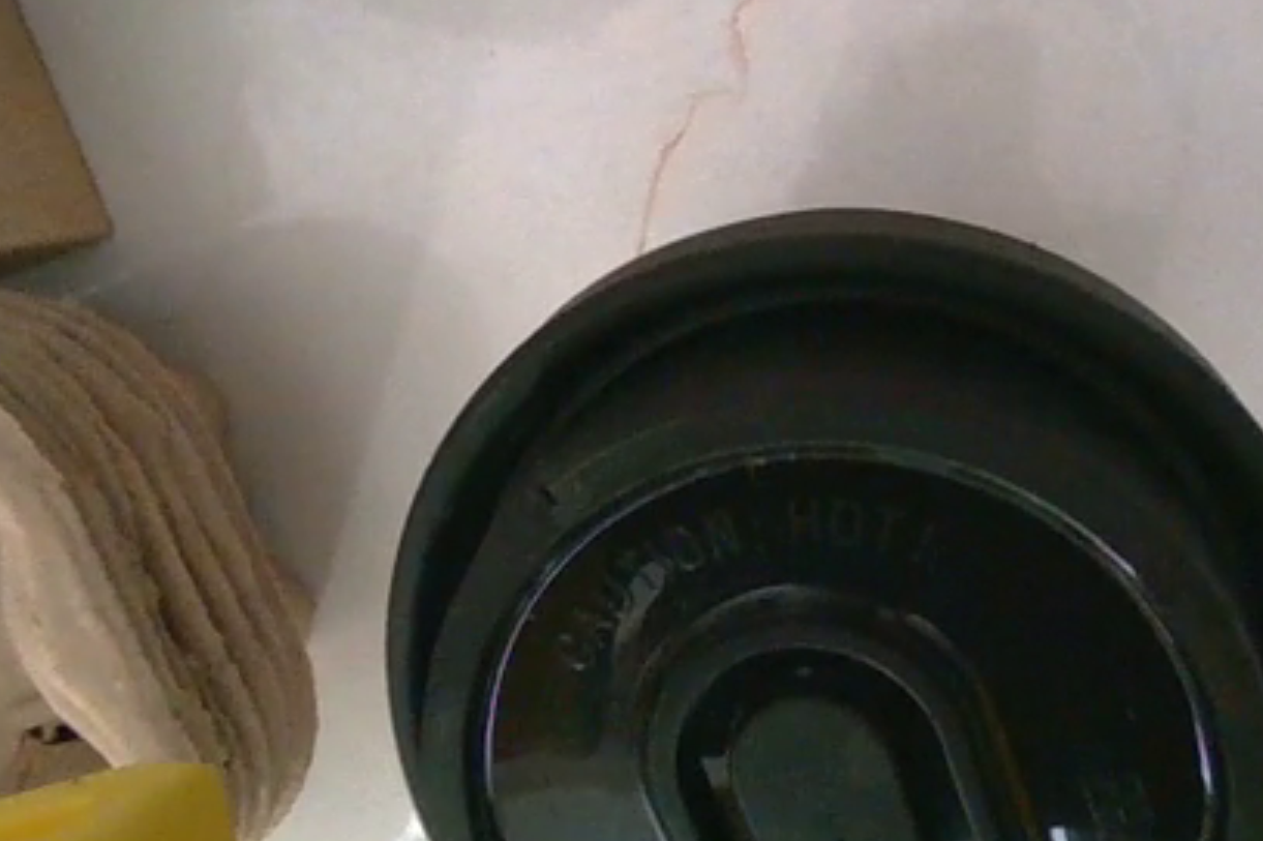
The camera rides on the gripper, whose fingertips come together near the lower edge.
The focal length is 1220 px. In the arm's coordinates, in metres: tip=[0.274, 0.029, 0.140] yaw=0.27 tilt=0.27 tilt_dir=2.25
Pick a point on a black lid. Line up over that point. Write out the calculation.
Black lid: at (873, 674)
Going straight down, the gripper lands at: (811, 799)
Offset right in the picture ≈ 0.005 m
Offset up in the picture ≈ 0.011 m
Picture right, in the arm's axes = (cos(yaw), sin(yaw)) = (cos(0.27), sin(0.27)) = (0.964, 0.267)
Picture up, in the arm's axes = (-sin(yaw), cos(yaw)) = (-0.267, 0.964)
Move = offset right · picture right + offset up · picture up = 0.005 · (0.964, 0.267) + 0.011 · (-0.267, 0.964) = (0.002, 0.012) m
Goal = tip + move = (0.274, 0.029) + (0.002, 0.012) = (0.276, 0.041) m
Length of the move = √(0.002² + 0.012²) = 0.012 m
Lined up before moving (within 0.02 m)? 0.012 < 0.02, so yes
